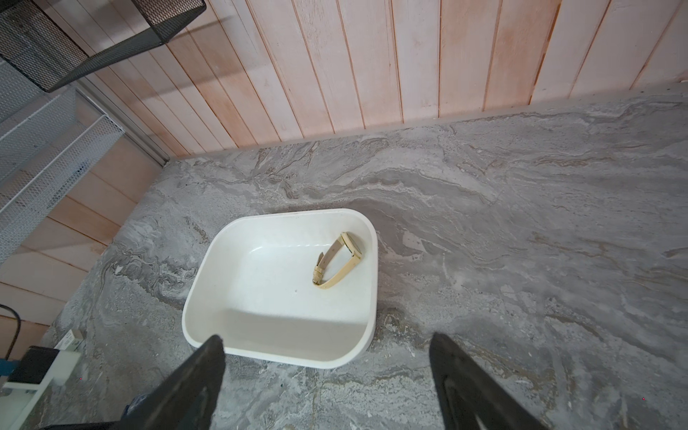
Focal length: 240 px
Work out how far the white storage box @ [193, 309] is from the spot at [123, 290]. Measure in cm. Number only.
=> 28.3
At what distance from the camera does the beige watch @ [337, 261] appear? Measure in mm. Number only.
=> 338
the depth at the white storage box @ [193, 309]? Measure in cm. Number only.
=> 31.2
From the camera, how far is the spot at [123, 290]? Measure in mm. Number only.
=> 474
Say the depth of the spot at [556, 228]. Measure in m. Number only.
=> 0.275
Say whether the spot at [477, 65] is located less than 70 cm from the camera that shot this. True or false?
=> true
